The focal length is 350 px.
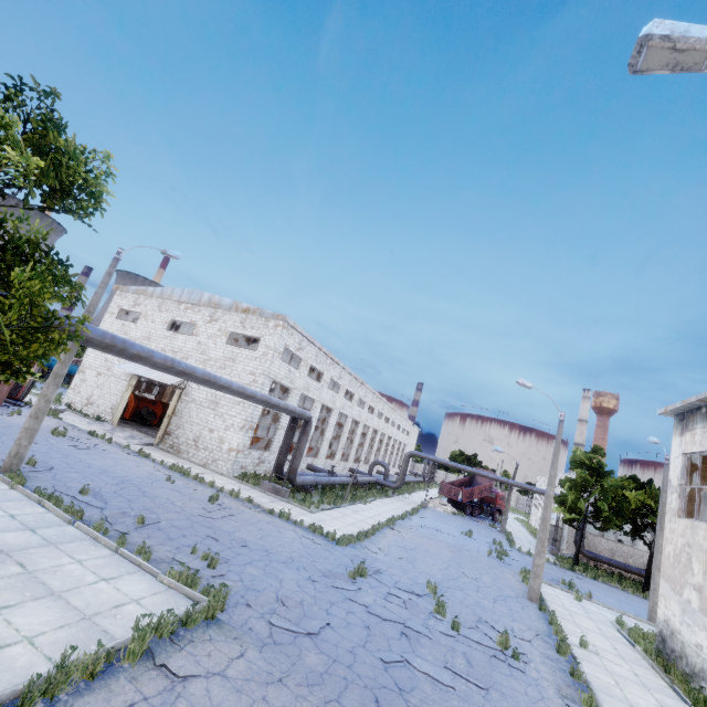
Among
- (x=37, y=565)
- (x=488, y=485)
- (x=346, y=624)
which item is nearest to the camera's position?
(x=37, y=565)

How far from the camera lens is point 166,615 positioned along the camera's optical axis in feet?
22.0

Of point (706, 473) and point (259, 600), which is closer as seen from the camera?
point (259, 600)

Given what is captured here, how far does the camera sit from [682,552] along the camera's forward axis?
13.6 m

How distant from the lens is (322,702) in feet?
20.7

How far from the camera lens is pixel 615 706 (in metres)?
9.30

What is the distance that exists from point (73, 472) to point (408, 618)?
45.7 feet

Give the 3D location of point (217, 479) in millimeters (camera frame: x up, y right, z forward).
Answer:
(-7464, -8050, 20859)

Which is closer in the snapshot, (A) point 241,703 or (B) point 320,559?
(A) point 241,703

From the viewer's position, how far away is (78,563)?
821 cm

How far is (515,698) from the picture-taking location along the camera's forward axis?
26.8ft

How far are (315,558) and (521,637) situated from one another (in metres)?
7.34

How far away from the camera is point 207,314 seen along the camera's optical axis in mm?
28016

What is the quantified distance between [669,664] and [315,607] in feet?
44.4

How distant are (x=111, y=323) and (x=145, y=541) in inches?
1105

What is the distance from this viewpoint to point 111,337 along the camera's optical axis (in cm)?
1014

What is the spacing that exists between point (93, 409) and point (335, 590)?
89.4 feet

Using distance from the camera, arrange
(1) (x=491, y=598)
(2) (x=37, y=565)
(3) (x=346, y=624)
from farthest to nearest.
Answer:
1. (1) (x=491, y=598)
2. (3) (x=346, y=624)
3. (2) (x=37, y=565)

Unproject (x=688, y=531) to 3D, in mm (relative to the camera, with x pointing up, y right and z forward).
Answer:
(-6801, 12782, 13477)

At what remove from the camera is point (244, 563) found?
10.9m

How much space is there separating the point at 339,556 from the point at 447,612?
444 centimetres

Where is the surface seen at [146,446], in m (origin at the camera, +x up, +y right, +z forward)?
(-6.37, -14.14, 24.12)
